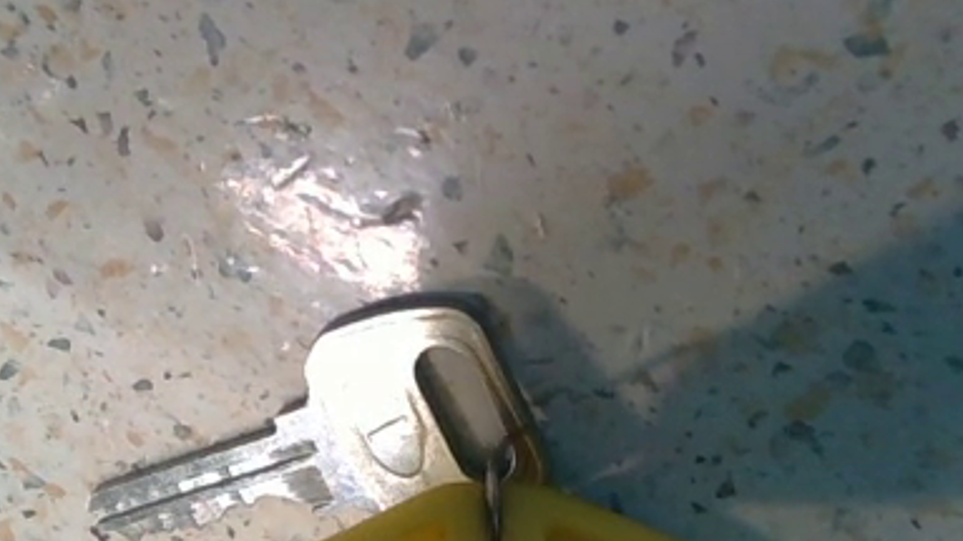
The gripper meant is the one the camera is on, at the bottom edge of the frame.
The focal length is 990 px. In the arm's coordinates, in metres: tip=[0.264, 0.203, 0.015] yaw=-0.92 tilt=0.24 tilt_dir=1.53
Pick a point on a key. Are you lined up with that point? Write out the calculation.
Key: pixel (335, 444)
Where the gripper would land: (509, 499)
Offset right in the image ≈ -0.018 m
Offset up in the image ≈ 0.005 m
Image right, in the arm's axes = (cos(yaw), sin(yaw)) = (cos(-0.92), sin(-0.92)) = (0.606, -0.796)
Image up, in the arm's axes = (-sin(yaw), cos(yaw)) = (0.796, 0.606)
Move = offset right · image right + offset up · image up = -0.018 · (0.606, -0.796) + 0.005 · (0.796, 0.606) = (-0.007, 0.017) m
New position = tip + move = (0.264, 0.203) + (-0.007, 0.017) = (0.257, 0.220) m
Distance to move = √((-0.007)² + 0.017²) = 0.018 m
Lined up (within 0.02 m)? 0.018 < 0.02, so yes
